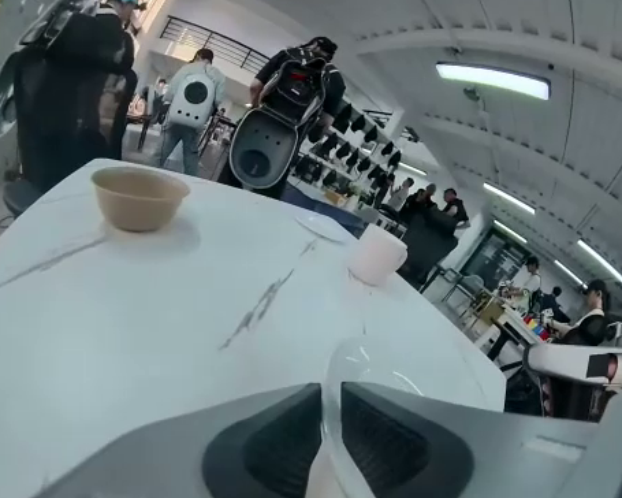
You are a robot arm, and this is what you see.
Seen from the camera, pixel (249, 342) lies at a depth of fifteen centimetres.
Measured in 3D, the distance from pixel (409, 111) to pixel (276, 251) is four hundred forty-five centimetres.
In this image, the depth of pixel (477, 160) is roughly three hundred forty-nine centimetres.
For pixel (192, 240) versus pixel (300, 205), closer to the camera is pixel (192, 240).
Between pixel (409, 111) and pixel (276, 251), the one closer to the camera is pixel (276, 251).
